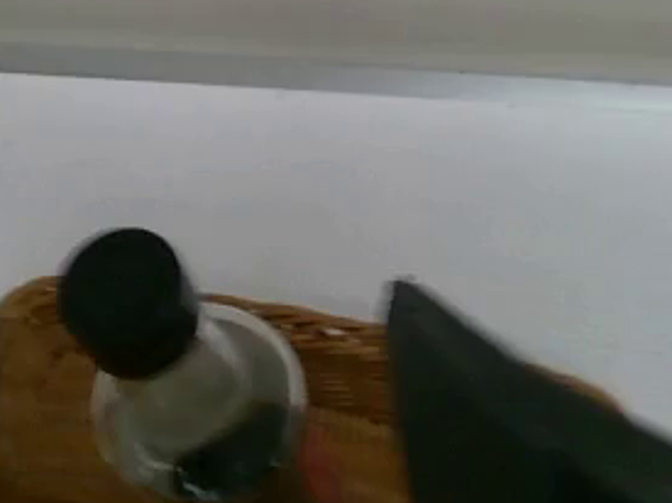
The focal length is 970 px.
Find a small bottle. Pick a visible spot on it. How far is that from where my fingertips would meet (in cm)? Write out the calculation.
Where the fingertips would meet: pixel (184, 311), depth ~ 14.9 cm
Small bottle: pixel (204, 428), depth ~ 27.2 cm
Forward = object depth - fingertip depth = 27.2 - 14.9 = 12.3 cm
Right of the fingertips ~ 0.1 cm
Down from the fingertips ~ 4.9 cm
Total distance = sqrt(forward**2 + right**2 + down**2) = sqrt(12.3**2 + 0.1**2 + 4.9**2) = 13.2 cm
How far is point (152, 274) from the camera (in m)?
0.22
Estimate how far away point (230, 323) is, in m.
0.29
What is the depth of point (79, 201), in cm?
54.9
